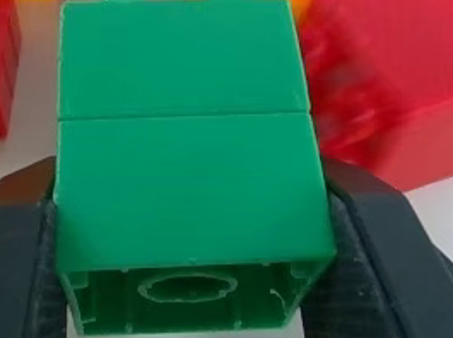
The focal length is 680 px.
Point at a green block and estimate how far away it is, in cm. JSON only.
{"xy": [217, 53], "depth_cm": 9.1}
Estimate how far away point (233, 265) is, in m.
0.082
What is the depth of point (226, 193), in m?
0.079
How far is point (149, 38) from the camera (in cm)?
9.3
